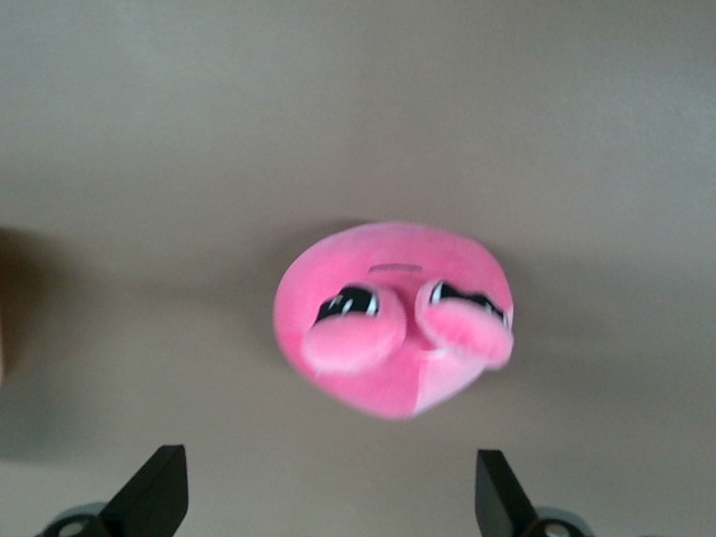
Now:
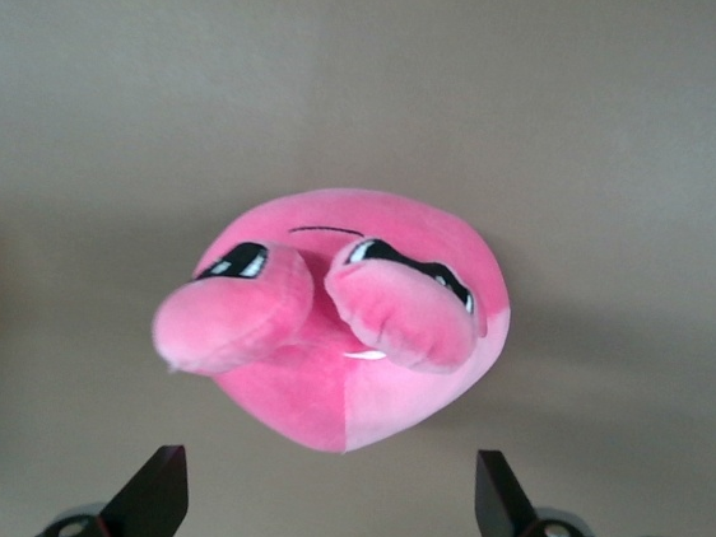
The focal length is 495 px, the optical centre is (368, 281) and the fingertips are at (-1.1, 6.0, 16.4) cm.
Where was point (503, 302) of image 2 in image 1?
[509, 301]
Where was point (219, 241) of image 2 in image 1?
[300, 269]
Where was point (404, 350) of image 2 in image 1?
[473, 355]
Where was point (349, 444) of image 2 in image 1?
[415, 411]
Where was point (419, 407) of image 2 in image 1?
[462, 380]
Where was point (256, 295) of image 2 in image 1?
[381, 326]
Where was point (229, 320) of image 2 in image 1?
[367, 343]
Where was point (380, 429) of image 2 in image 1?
[436, 398]
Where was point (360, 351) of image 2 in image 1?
[429, 350]
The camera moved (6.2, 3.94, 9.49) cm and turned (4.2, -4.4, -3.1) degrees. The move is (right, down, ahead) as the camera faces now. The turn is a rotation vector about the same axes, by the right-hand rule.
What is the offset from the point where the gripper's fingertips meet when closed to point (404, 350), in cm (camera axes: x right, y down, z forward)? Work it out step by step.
Match in image 1: (473, 355)
Lens distortion: small
Without the rotation = (473, 355) rotated by (-4.2, 4.4, 3.1) degrees = (510, 401)
Disparity in x = 510 - 404 = 106 px
Pixels from centre = 510 - 368 = 142 px
Depth = (focal length * move right - pixels from centre * move ahead) / disparity = (495 * 6.2 - 142 * 9.49) / 106 = (3069 - 1347.58) / 106 = 1721.42 / 106 = 16.2 cm
Right of the camera = (x - centre x) * depth / focal length = (404 - 368) * 16.2 / 495 = 1.2 cm
Down from the camera = (y - centre y) * depth / focal length = (350 - 281) * 16.2 / 495 = 2.3 cm
From the fingertips = (right, down, depth) - fingertips = (1.2, 2.3, 16.2) - (-1.1, 6.0, 16.4) = (2.3, -3.7, -0.2) cm
Is that point where the fingertips would close? no
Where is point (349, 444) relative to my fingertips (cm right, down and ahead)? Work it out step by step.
Match in image 1: (415, 411)
Lens distortion: small
Without the rotation = (415, 411) rotated by (-4.2, 4.4, 3.1) degrees = (447, 456)
Disparity in x = 447 - 349 = 98 px
Pixels from centre = 447 - 368 = 79 px
Depth = (focal length * move right - pixels from centre * move ahead) / disparity = (495 * 6.2 - 79 * 9.49) / 98 = (3069 - 749.71) / 98 = 2319.29 / 98 = 23.7 cm
Right of the camera = (x - centre x) * depth / focal length = (349 - 368) * 23.7 / 495 = -0.9 cm
Down from the camera = (y - centre y) * depth / focal length = (444 - 281) * 23.7 / 495 = 7.8 cm
From the fingertips = (right, down, depth) - fingertips = (-0.9, 7.8, 23.7) - (-1.1, 6.0, 16.4) = (0.2, 1.8, 7.3) cm
Is that point where the fingertips would close? no
